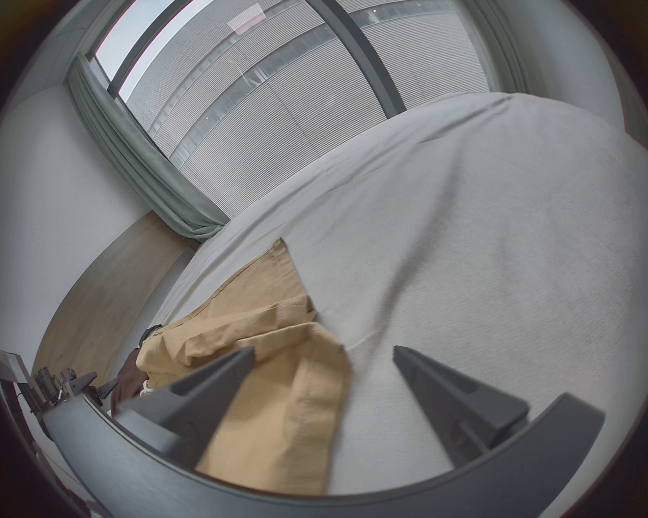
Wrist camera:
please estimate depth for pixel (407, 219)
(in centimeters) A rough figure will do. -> It's roughly 17 cm from the lens.
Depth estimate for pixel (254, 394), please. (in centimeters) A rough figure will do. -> Roughly 12 cm.
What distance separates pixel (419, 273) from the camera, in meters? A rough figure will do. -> Depth: 0.12 m.
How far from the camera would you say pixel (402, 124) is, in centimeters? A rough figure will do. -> 48 cm from the camera.
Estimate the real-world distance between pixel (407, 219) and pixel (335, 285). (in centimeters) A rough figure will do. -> Close to 10 cm.
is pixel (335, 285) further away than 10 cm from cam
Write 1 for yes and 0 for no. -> 1
